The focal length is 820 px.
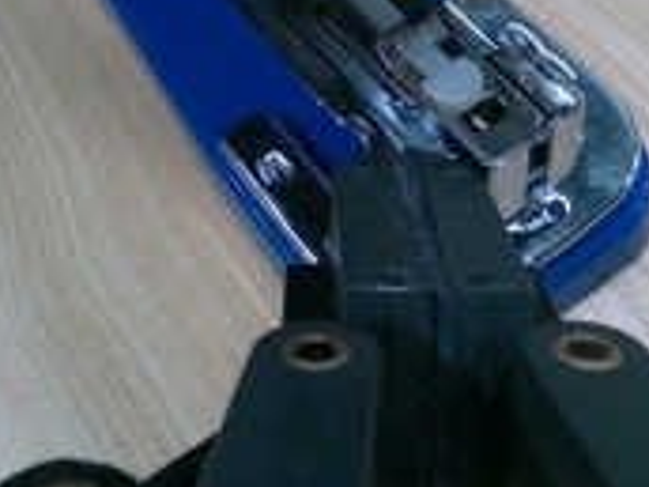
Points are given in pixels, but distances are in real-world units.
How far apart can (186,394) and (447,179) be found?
0.208ft

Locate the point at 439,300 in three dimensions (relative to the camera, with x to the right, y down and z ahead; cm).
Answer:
(0.9, 0.4, 6.3)

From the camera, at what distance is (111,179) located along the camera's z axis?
147 mm

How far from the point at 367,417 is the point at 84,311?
0.09 m

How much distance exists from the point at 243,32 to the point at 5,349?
0.214 feet

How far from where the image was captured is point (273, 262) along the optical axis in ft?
0.43

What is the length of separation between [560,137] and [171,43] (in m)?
0.07

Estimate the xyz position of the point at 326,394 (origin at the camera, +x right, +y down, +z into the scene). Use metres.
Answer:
(0.000, 0.010, 0.055)

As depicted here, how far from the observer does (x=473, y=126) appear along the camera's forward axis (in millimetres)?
107

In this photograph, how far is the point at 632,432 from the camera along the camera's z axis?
53 millimetres

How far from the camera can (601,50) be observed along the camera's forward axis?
14.6 cm

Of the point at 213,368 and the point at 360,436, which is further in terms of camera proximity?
the point at 213,368

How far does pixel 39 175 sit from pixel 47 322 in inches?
1.15

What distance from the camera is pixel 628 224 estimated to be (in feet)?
0.40

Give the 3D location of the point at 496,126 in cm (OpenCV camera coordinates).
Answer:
(2.2, -1.5, 10.6)

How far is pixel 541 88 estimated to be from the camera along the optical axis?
0.355ft

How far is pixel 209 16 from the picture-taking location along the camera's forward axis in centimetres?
14.3

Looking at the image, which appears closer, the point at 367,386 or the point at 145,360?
the point at 367,386

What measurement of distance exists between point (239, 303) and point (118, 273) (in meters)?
0.02

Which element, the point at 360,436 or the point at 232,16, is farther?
the point at 232,16

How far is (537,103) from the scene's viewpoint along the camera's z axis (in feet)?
0.35
